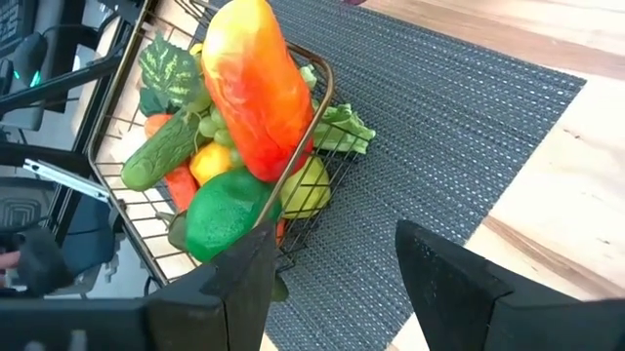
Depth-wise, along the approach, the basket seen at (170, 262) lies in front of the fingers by 30.7 centimeters.
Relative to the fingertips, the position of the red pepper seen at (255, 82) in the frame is higher.
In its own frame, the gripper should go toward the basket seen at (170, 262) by 21.9 centimeters left and 23.3 centimeters down.
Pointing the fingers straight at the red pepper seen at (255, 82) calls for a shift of 4.1 centimeters left and 4.3 centimeters up.
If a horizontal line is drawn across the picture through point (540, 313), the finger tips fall above it.
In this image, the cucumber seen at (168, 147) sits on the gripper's left.
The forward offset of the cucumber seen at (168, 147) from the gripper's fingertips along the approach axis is 16.7 centimeters.
